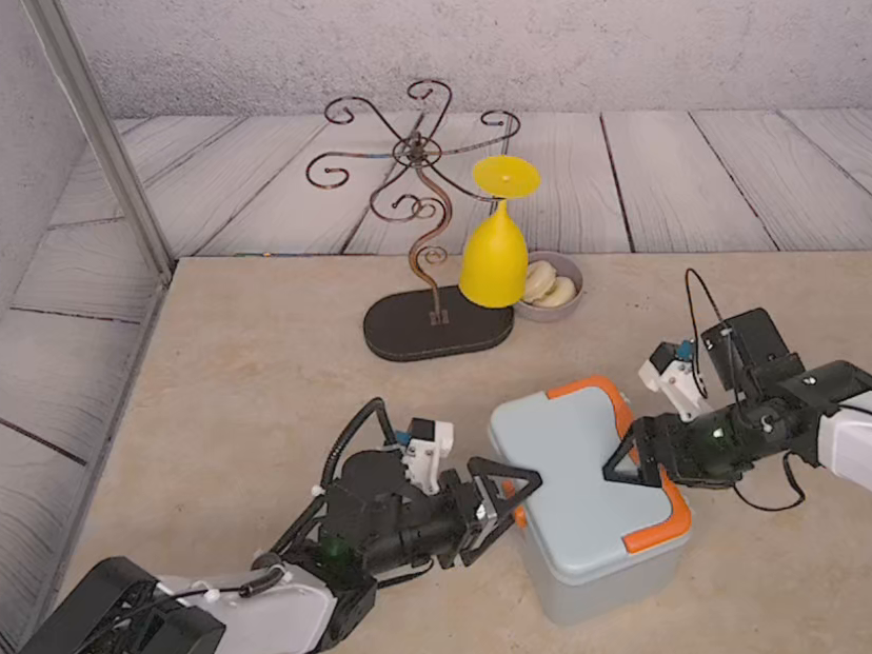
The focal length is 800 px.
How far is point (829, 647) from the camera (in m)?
0.859
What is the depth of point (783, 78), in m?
1.043
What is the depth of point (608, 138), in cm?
111.2
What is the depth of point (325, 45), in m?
1.007
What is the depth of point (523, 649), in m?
0.857
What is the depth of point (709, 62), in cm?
102.6
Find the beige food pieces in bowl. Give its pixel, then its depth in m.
(546, 286), 1.115 m
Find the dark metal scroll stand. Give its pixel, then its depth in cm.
(436, 323), 113.4 cm
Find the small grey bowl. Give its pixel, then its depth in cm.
(566, 268), 114.1 cm
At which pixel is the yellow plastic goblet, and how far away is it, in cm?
(491, 269), 92.9 cm
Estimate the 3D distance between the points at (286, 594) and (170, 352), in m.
0.642
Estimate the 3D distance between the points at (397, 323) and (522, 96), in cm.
35.9
